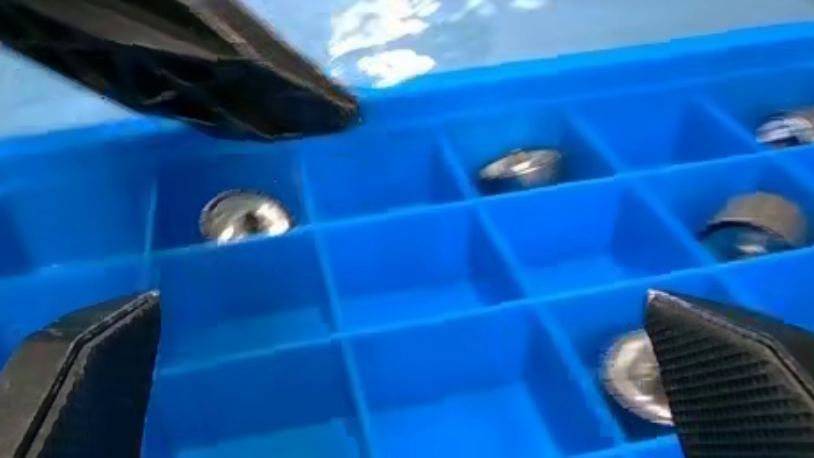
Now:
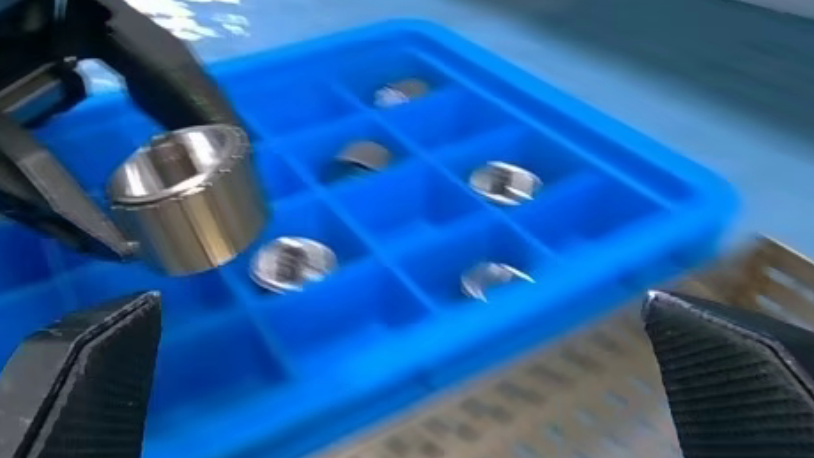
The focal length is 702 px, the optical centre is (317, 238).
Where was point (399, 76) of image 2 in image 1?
[805, 102]
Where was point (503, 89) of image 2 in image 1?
out of view
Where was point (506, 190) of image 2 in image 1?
out of view
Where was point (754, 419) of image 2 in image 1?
on the gripper
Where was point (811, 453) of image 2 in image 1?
on the gripper
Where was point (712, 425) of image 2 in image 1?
on the gripper
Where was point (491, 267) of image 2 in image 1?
out of view
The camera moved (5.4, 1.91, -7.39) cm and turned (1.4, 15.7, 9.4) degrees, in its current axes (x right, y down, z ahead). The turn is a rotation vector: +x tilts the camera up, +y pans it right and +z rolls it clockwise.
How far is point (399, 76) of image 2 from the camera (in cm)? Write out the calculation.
In image 1: (805, 102)
Lens distortion: too large to triangulate
Depth ~ 38.9 cm
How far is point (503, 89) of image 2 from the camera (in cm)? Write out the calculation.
In image 1: out of view, so can't triangulate
Depth ~ 33.6 cm
